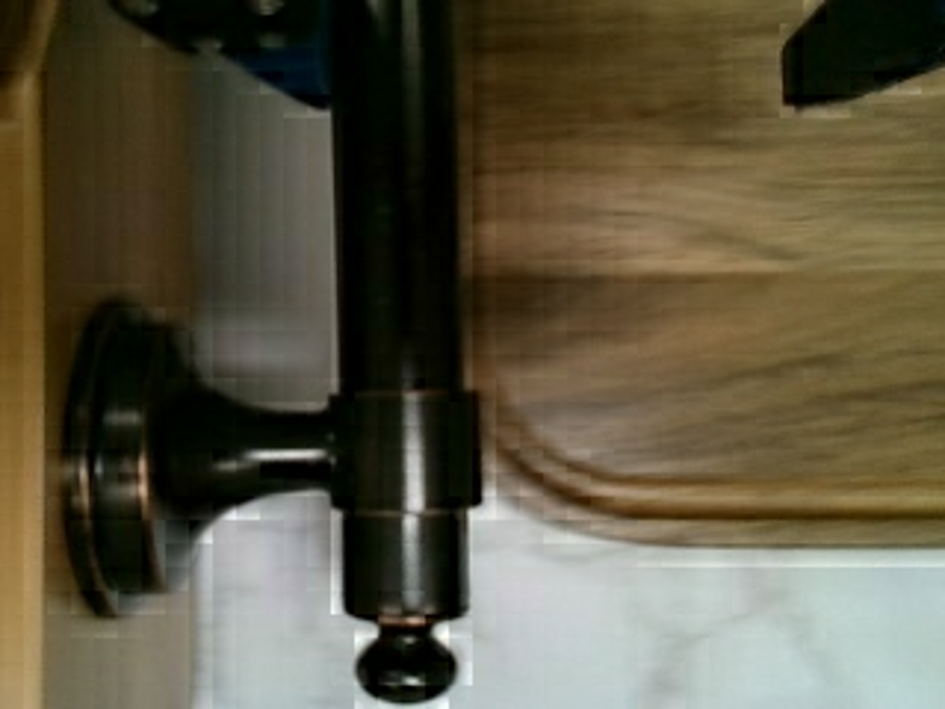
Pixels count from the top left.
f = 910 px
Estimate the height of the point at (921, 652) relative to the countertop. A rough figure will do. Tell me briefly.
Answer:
Measured up from the countertop, the point at (921, 652) is at 0 in.
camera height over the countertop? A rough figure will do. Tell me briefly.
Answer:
The lens's height over the countertop is 9 in.
